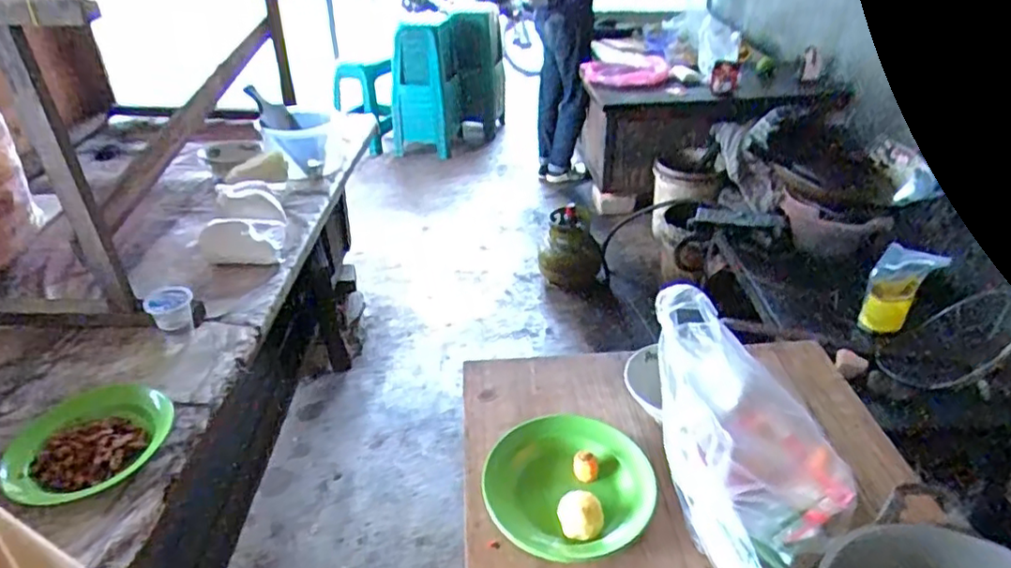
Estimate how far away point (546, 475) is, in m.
0.790
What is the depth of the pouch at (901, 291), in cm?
147.4
